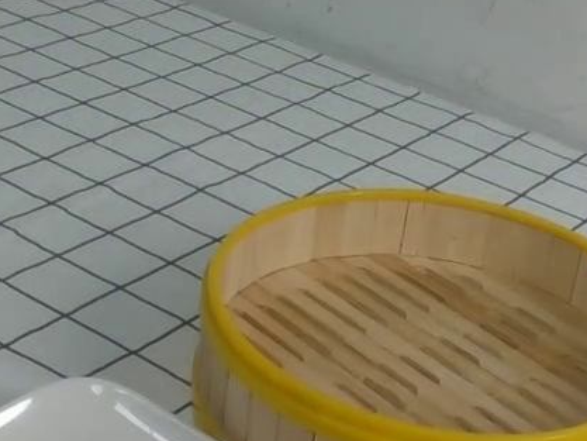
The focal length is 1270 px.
From the camera, how far is the spot at pixel (216, 121)?
[A] 34 cm [B] 154 cm [C] 56 cm [D] 93 cm
-> [D] 93 cm
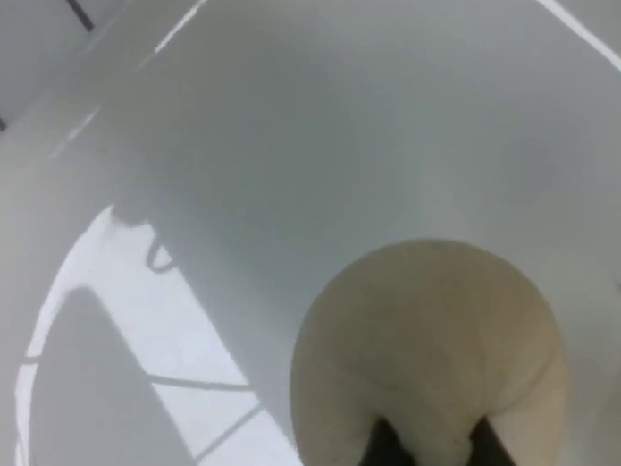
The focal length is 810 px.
From the camera, how far is the spot at pixel (245, 149)?
[A] 97 cm [B] 22 cm [C] 10 cm [D] 46 cm
-> [B] 22 cm
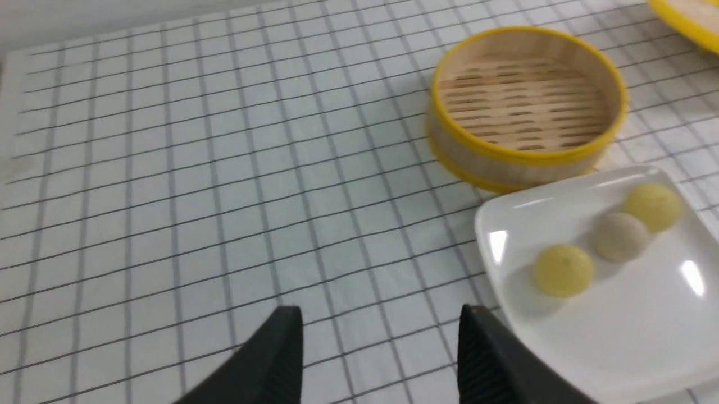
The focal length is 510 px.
From the camera, how far is the spot at pixel (226, 343)?
[A] 86 cm [B] 26 cm [C] 47 cm
-> [C] 47 cm
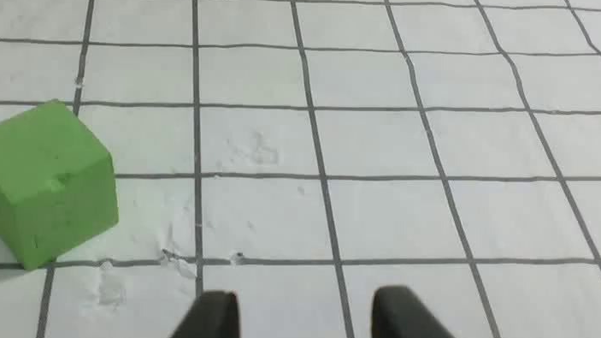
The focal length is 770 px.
From the camera, how far is the spot at pixel (385, 118)?
[A] 32 cm [B] 16 cm [C] 130 cm [D] 65 cm
-> [A] 32 cm
